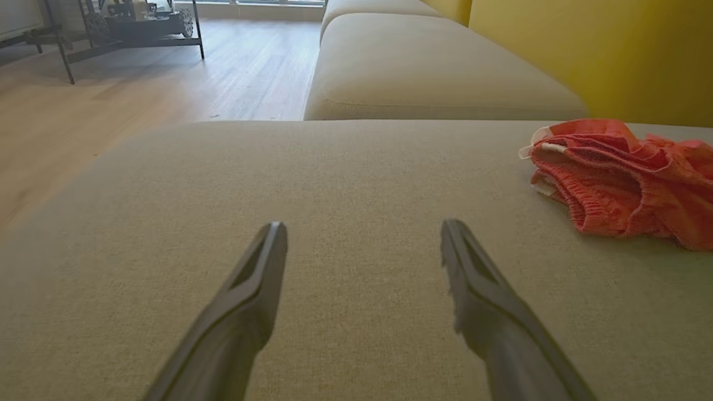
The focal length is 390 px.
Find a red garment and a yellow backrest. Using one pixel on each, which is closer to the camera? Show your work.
Red garment: at (654, 186), depth ≈ 27.0 cm
Yellow backrest: at (662, 8), depth ≈ 66.1 cm
Compare the depths: 27.0 < 66.1
Closer to the camera: red garment
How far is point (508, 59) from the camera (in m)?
1.01
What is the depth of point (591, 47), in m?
0.83
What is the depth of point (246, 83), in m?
2.00
